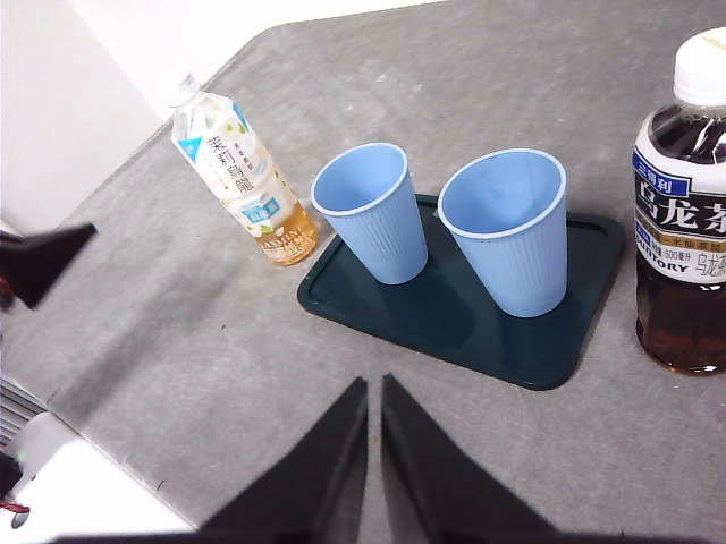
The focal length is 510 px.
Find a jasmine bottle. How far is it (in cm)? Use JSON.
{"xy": [239, 170], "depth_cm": 45.5}
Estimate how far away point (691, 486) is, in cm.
28.7
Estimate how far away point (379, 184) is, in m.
0.447
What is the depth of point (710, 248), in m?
0.237
